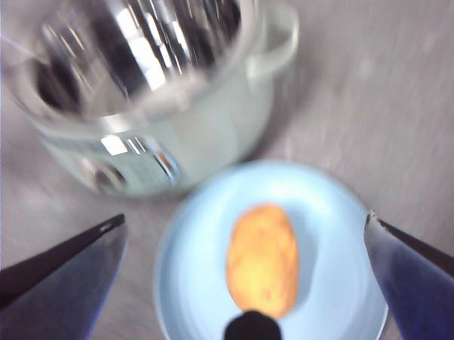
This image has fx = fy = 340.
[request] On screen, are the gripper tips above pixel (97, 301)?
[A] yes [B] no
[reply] A
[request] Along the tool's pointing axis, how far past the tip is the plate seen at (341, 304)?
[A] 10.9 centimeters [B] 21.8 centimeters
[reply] A
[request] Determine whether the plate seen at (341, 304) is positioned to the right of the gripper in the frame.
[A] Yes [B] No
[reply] A
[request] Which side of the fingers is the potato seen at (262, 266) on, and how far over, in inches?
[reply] 0.5 inches to the right
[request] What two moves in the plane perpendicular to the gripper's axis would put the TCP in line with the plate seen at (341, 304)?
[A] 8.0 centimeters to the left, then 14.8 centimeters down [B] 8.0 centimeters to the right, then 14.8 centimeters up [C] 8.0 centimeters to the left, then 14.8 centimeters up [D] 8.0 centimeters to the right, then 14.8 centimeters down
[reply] D
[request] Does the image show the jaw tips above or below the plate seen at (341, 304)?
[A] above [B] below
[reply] A
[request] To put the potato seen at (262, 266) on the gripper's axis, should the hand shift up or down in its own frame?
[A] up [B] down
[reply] B
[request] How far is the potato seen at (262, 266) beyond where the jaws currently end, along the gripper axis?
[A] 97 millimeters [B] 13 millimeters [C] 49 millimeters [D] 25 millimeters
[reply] A
